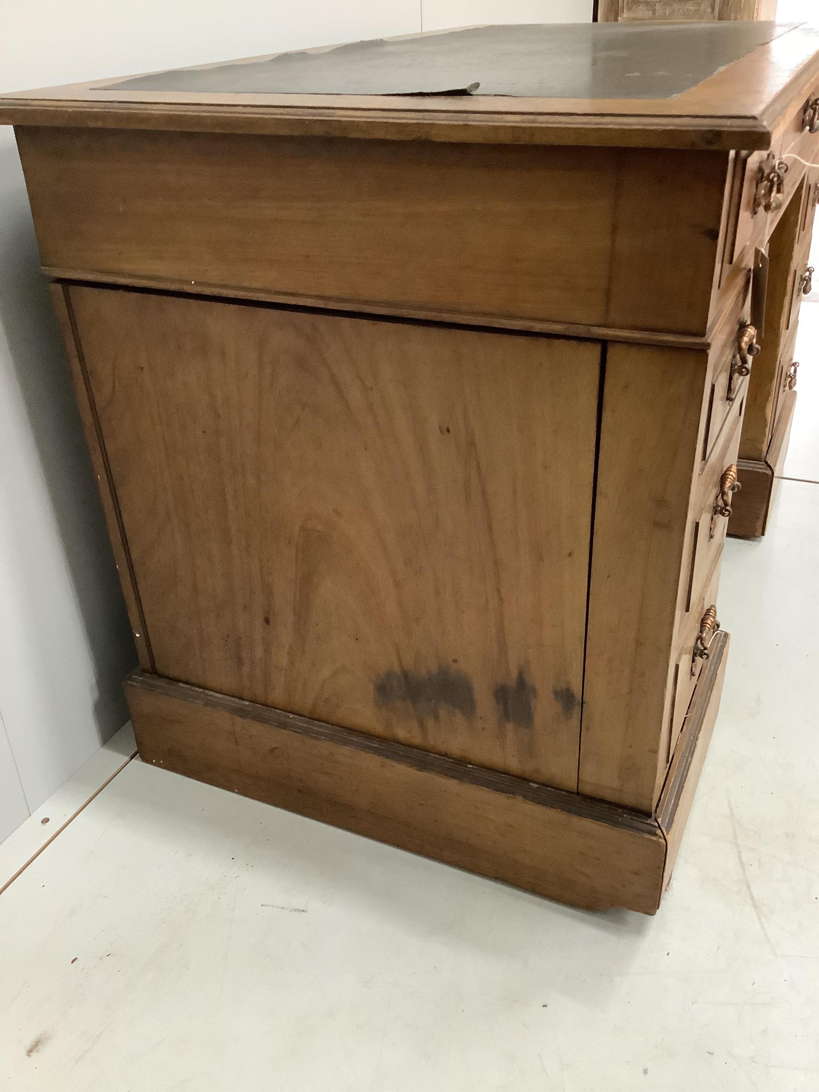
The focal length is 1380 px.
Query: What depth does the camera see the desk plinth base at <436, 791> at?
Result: roughly 1.39 m
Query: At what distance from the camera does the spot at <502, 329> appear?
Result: roughly 1.14 m
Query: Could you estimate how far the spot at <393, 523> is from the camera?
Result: roughly 1.28 m
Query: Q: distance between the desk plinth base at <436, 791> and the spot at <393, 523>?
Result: roughly 0.29 m
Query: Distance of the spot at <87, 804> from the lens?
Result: roughly 1.51 m
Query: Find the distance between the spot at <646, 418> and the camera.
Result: roughly 1.12 m
